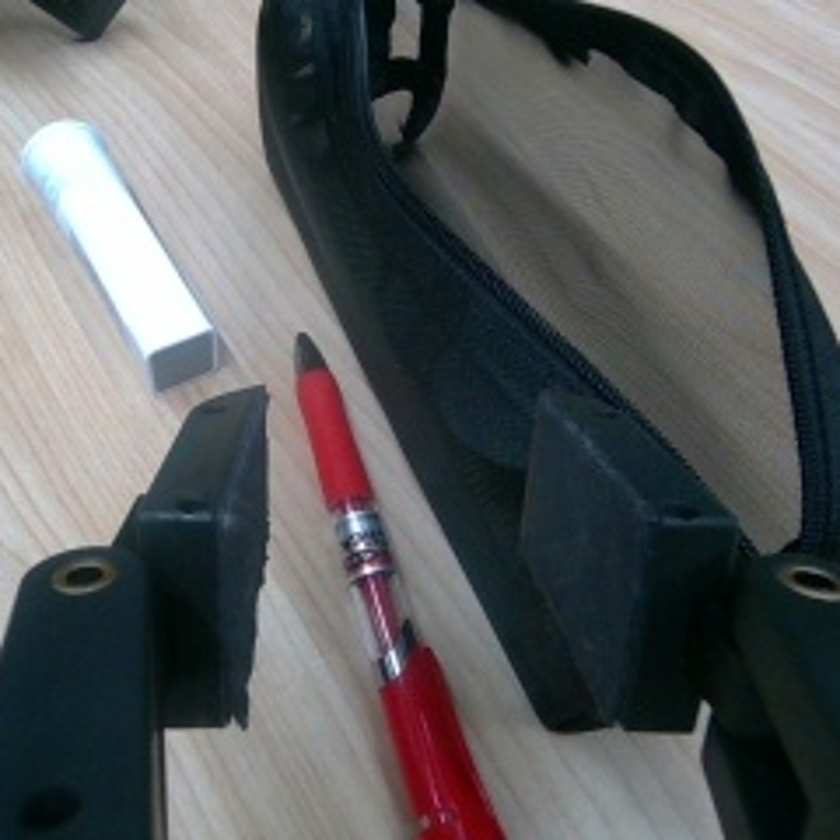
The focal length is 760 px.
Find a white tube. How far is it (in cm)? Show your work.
Location: (117, 253)
Edges: (87, 272), (153, 233)
Apparent span = sqrt((153 - 87)**2 + (272 - 233)**2) = 77 px
Actual span ~ 2.1 cm
Distance from the camera = focal length * actual span / apparent span = 760 * 2.1 / 77 = 20.7 cm
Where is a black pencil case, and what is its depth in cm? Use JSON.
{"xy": [561, 299], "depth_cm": 23.6}
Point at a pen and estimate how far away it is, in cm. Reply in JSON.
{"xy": [379, 579], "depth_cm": 17.1}
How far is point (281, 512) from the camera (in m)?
0.187
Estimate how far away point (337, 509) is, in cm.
18.0
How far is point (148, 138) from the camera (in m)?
0.265
